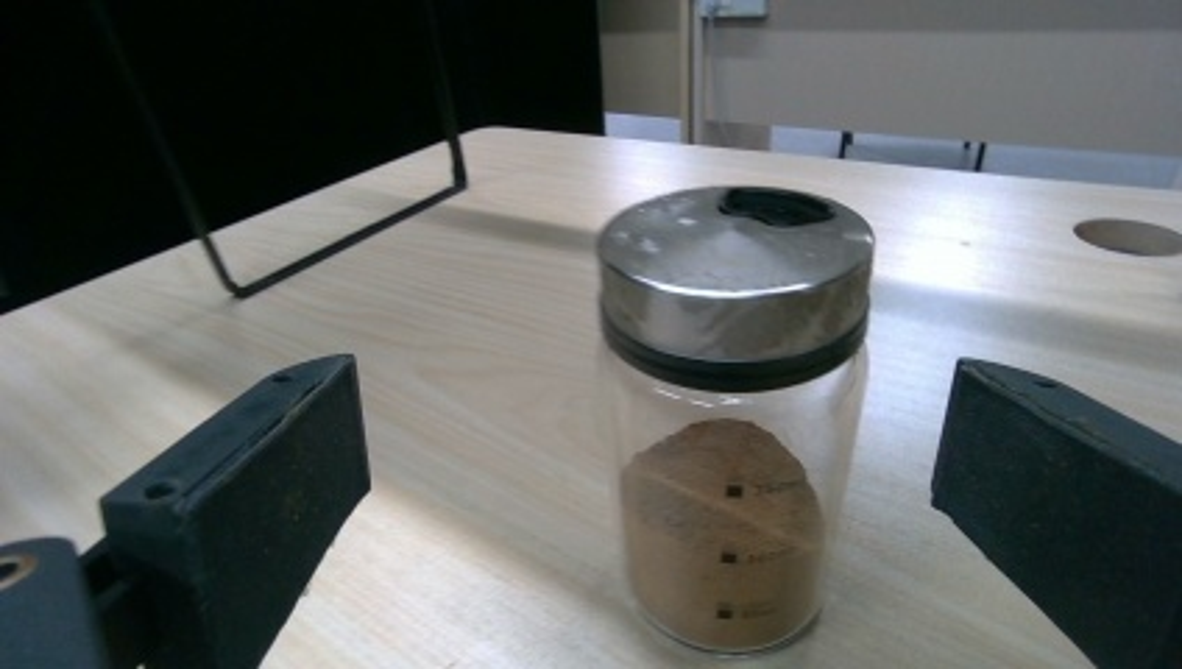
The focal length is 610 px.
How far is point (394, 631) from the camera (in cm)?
17.3
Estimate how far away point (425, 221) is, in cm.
43.5
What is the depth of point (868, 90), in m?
1.454
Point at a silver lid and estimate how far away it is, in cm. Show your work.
Location: (731, 263)
Edge pixels: (603, 274), (868, 274)
Size in pixels = 868 - 603 = 265 px
Physical size ≈ 4.8 cm
Depth = focal length · physical size / size in pixels = 610 · 4.8 / 265 = 11.0 cm
